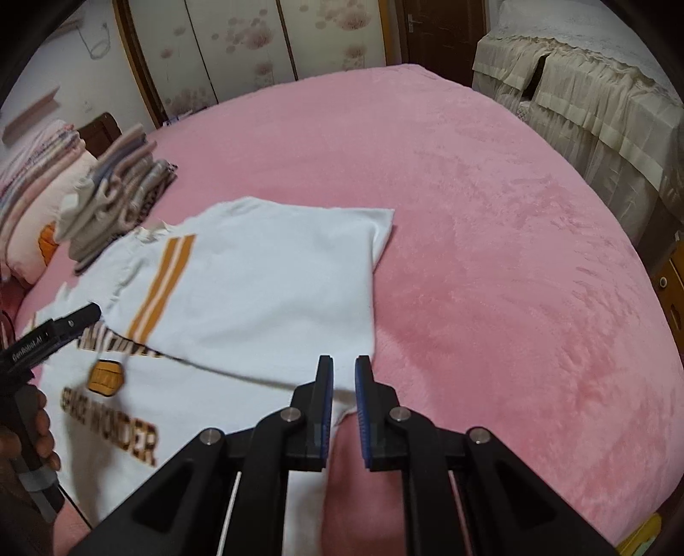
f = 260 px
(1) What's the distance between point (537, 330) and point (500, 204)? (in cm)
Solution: 14.9 cm
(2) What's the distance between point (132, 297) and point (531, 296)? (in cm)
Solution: 41.1 cm
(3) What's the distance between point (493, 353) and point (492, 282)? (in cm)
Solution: 6.0 cm
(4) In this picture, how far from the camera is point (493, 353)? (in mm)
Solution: 159 mm
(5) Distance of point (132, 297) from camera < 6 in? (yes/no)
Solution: No
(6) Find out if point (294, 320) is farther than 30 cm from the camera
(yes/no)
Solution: No
